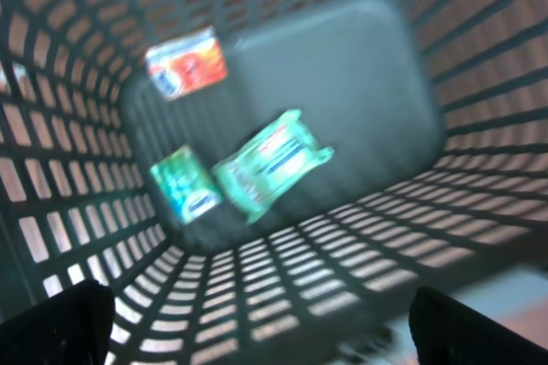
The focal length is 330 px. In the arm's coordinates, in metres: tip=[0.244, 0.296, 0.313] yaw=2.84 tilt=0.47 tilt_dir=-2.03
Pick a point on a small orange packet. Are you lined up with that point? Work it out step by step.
Small orange packet: at (187, 65)
Going straight down, the gripper lands at: (237, 214)
Error right in the picture ≈ -0.056 m
Error up in the picture ≈ 0.159 m
Picture right, in the arm's axes = (cos(yaw), sin(yaw)) = (cos(2.84), sin(2.84)) = (-0.955, 0.297)
Picture up, in the arm's axes = (-sin(yaw), cos(yaw)) = (-0.297, -0.955)
Move = error right × picture right + error up × picture up = -0.056 × (-0.955, 0.297) + 0.159 × (-0.297, -0.955) = (0.006, -0.168) m
New position = tip + move = (0.244, 0.296) + (0.006, -0.168) = (0.250, 0.128) m
Distance to move = √(0.006² + (-0.168)²) = 0.168 m
Lined up (within 0.02 m)? 0.168 ≥ 0.02, so no
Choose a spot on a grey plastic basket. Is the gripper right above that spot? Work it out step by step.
Grey plastic basket: at (418, 212)
Going straight down, the gripper lands at: (237, 214)
Error right in the picture ≈ 0.152 m
Error up in the picture ≈ 0.013 m
Picture right, in the arm's axes = (cos(yaw), sin(yaw)) = (cos(2.84), sin(2.84)) = (-0.955, 0.297)
Picture up, in the arm's axes = (-sin(yaw), cos(yaw)) = (-0.297, -0.955)
Move = error right × picture right + error up × picture up = 0.152 × (-0.955, 0.297) + 0.013 × (-0.297, -0.955) = (-0.149, 0.033) m
New position = tip + move = (0.244, 0.296) + (-0.149, 0.033) = (0.095, 0.329) m
Distance to move = √((-0.149)² + 0.033²) = 0.153 m
Lined up (within 0.02 m)? 0.153 ≥ 0.02, so no
